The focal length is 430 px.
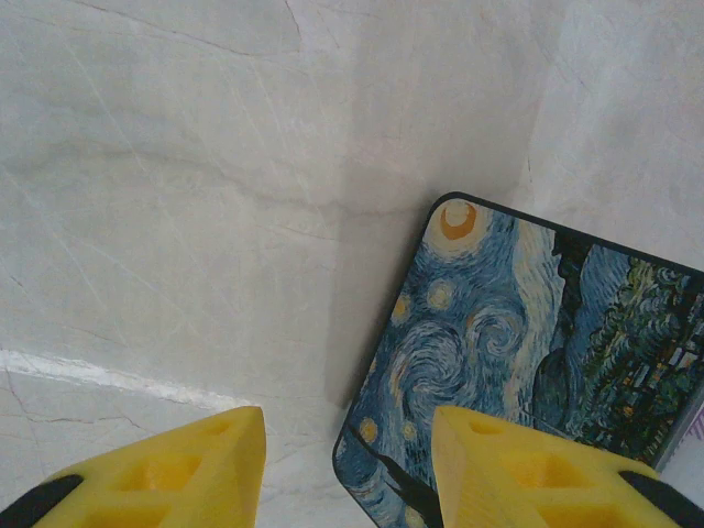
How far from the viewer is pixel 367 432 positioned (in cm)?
23.7

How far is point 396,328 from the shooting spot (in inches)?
9.12

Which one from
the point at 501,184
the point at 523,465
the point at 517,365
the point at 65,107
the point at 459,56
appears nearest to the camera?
the point at 523,465

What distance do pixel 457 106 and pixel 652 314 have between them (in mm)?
131

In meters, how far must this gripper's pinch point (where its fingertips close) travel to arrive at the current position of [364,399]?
0.154

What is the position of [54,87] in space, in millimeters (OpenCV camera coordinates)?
(-97, -59, 142)

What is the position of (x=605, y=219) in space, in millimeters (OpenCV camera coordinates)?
(197, -35, 325)

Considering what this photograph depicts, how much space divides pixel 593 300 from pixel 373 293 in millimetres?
107

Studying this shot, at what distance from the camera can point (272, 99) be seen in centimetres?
17.7

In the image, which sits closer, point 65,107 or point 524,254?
point 65,107

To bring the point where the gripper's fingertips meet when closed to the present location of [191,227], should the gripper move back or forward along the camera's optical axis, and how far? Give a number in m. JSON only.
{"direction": "forward", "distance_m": 0.086}

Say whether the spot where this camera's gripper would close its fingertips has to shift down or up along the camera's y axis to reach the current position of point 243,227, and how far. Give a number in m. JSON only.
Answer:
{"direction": "up", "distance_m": 0.052}

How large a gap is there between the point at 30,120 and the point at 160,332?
94 mm

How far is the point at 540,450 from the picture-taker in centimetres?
7.0

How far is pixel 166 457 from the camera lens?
0.229ft

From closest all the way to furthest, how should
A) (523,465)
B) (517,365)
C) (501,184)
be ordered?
1. (523,465)
2. (517,365)
3. (501,184)

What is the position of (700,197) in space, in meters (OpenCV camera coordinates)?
(0.320, -0.061, 0.386)

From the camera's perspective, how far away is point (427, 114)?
0.707 feet

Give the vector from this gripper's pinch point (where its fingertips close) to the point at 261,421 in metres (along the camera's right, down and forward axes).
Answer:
(-0.018, -0.003, -0.004)

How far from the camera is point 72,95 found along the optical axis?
0.144 meters

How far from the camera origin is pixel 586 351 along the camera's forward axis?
6.87 inches

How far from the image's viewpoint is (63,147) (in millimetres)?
149

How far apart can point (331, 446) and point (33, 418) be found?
15.8 centimetres

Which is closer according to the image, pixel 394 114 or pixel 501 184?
pixel 394 114

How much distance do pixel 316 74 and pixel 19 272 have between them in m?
0.137
